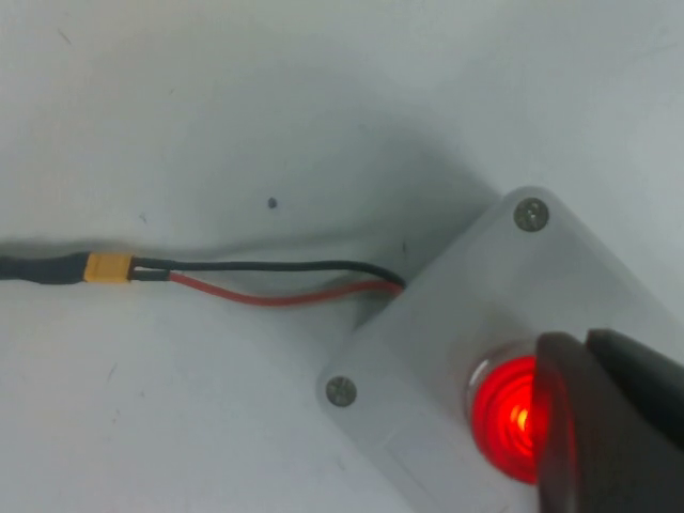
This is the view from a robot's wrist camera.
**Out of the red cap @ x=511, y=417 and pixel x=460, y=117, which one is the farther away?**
Pixel x=460, y=117.

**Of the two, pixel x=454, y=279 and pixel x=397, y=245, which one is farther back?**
Pixel x=397, y=245.

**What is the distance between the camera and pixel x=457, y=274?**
152mm.

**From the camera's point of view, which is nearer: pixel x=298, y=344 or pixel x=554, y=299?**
Pixel x=554, y=299.

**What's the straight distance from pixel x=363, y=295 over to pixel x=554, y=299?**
84mm.

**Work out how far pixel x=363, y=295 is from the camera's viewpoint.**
221mm.

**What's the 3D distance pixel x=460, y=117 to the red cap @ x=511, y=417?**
114mm.

